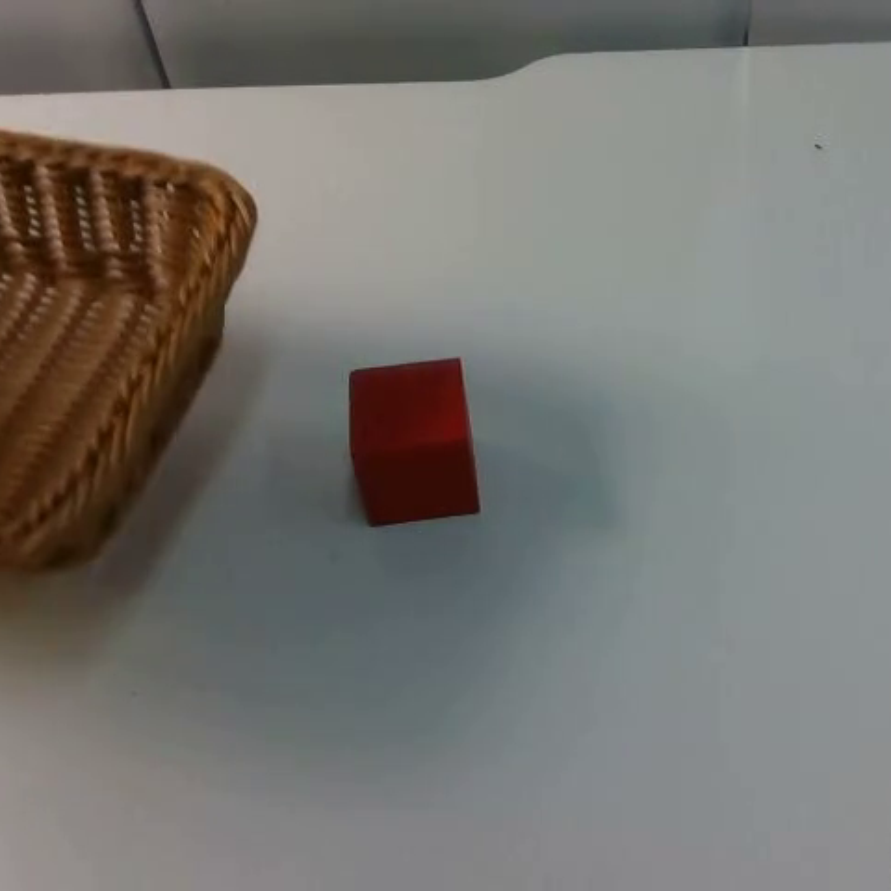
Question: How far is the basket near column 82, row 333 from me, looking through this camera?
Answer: 0.561 m

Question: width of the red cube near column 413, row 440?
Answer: 0.049 m

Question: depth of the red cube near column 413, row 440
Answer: 0.460 m

